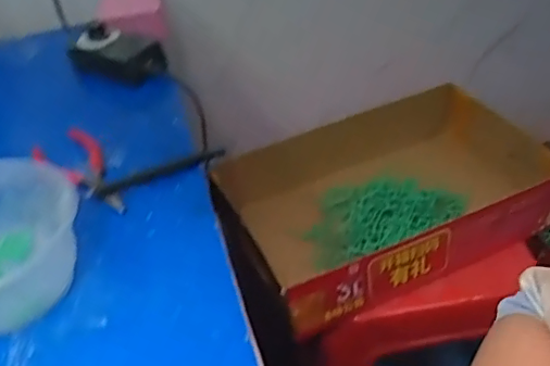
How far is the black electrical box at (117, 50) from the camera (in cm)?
62.5
